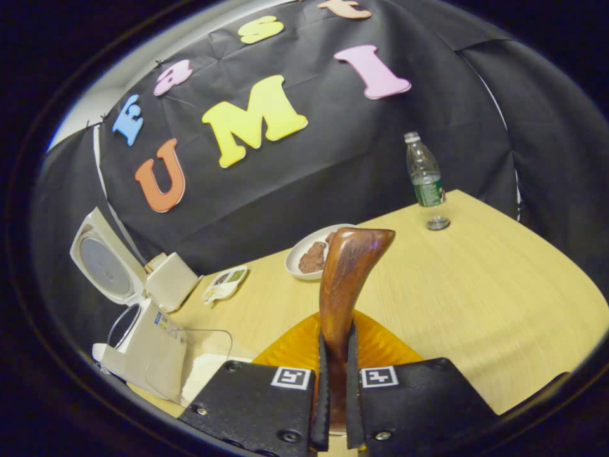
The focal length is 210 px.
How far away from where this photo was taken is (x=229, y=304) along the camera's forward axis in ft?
1.549

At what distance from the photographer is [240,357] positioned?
0.915 feet

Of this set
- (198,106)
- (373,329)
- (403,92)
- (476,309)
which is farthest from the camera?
(198,106)

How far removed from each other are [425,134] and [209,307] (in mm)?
899

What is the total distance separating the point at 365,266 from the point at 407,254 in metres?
0.312

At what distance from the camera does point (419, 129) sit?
50.8cm

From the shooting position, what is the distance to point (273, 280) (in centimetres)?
49.2

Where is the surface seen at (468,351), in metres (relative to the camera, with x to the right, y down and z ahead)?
(0.173, 0.157, 0.127)

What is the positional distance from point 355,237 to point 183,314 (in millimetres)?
696

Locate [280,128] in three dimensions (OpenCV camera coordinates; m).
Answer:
(-0.091, -0.375, 0.602)

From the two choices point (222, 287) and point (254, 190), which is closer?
point (222, 287)

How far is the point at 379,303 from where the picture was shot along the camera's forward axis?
275mm

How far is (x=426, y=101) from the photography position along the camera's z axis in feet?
1.488

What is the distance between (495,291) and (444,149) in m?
0.568

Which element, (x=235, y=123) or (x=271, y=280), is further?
(x=235, y=123)

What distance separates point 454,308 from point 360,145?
0.565 m

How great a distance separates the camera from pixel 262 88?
55.1 cm

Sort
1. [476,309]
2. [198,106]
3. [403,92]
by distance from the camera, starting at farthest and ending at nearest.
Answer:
[198,106]
[403,92]
[476,309]

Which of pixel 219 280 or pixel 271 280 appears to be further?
pixel 219 280

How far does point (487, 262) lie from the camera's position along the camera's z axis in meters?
0.221

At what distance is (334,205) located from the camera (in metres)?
0.670

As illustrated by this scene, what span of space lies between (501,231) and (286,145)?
2.131 ft

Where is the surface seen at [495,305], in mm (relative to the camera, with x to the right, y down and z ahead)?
(237, 113, 154)
